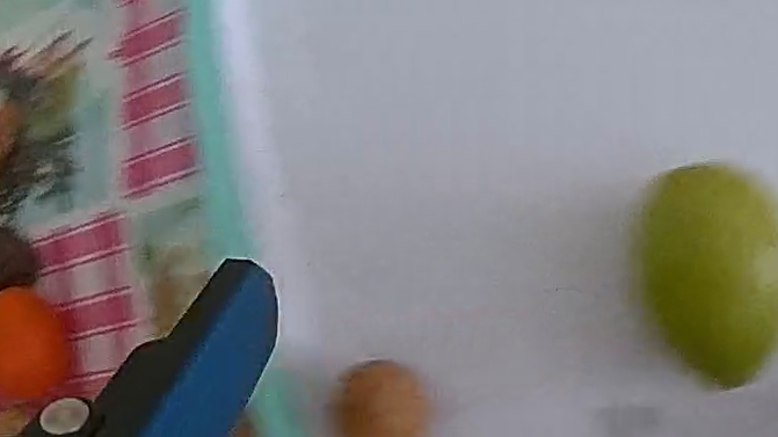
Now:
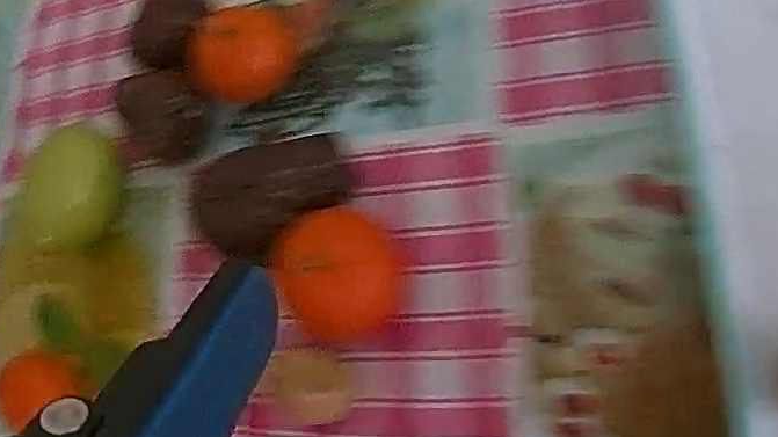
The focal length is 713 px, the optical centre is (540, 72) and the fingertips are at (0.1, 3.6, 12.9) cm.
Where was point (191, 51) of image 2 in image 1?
out of view
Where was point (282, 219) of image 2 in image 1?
out of view
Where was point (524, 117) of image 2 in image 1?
[142, 189]
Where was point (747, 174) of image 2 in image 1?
[306, 216]
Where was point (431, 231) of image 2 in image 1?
[85, 300]
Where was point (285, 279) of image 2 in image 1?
out of view
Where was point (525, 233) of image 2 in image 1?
[148, 293]
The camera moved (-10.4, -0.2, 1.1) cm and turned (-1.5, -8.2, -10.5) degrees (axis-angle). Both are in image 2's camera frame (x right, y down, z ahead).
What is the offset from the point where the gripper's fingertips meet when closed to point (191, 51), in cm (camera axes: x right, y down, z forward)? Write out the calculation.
In image 1: out of view, so can't triangulate
Depth by eye ≈ 23.6 cm
Right of the camera ≈ -12.6 cm
Down from the camera ≈ -0.8 cm
From the fingertips = (right, down, depth) - fingertips = (-12.6, -0.8, 23.6) - (0.1, 3.6, 12.9) = (-12.7, -4.4, 10.7) cm
Between the fingers? no
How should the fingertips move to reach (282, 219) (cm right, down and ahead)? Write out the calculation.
In image 1: out of view, so can't triangulate
Depth by eye ≈ 19.8 cm
Right of the camera ≈ -7.6 cm
Down from the camera ≈ 4.4 cm
From the fingertips = (right, down, depth) - fingertips = (-7.6, 4.4, 19.8) - (0.1, 3.6, 12.9) = (-7.7, 0.8, 6.9) cm
Between the fingers? no
